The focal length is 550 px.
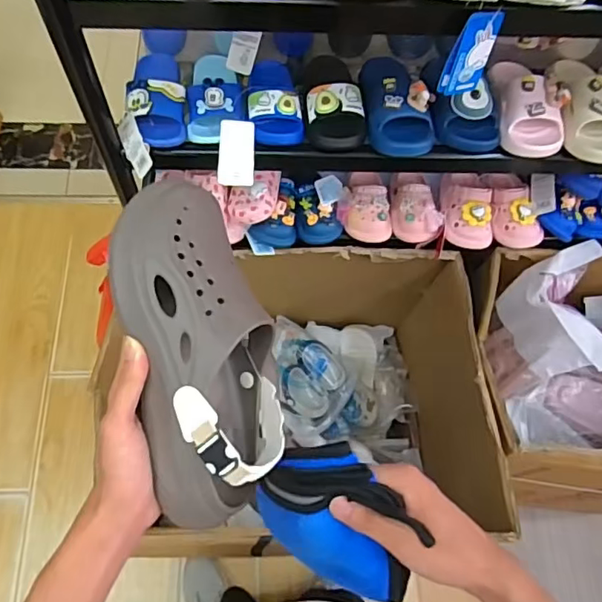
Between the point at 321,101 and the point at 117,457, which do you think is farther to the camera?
the point at 321,101

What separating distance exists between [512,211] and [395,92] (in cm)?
36.5

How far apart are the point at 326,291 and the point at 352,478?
3.188 ft

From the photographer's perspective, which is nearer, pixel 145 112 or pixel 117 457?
pixel 117 457

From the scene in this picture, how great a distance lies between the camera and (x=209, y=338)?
401mm

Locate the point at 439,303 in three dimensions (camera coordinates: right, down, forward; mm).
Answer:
(276, 3, 1113)

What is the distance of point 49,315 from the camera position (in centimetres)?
165.2

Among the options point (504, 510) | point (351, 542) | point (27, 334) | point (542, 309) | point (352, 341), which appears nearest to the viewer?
point (351, 542)

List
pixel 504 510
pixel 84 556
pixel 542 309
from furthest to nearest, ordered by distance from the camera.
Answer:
pixel 542 309 > pixel 504 510 > pixel 84 556

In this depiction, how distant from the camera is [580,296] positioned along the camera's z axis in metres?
1.206

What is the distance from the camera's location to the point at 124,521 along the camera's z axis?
0.396 metres

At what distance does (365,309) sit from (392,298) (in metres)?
0.077

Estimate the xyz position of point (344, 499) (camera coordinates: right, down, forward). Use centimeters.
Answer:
(3.2, 14.8, 42.4)

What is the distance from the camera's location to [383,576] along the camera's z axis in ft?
1.507

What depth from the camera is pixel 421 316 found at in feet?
4.070

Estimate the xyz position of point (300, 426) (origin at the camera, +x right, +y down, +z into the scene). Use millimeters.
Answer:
(-3, 270, 1207)

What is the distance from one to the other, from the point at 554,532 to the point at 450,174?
3.369ft

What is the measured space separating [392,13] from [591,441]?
0.820 m

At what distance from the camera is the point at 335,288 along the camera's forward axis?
4.508ft

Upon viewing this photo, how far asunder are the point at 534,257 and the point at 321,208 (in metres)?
0.410

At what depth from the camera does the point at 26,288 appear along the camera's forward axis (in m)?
1.680

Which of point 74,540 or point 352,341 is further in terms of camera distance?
point 352,341

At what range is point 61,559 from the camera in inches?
15.07
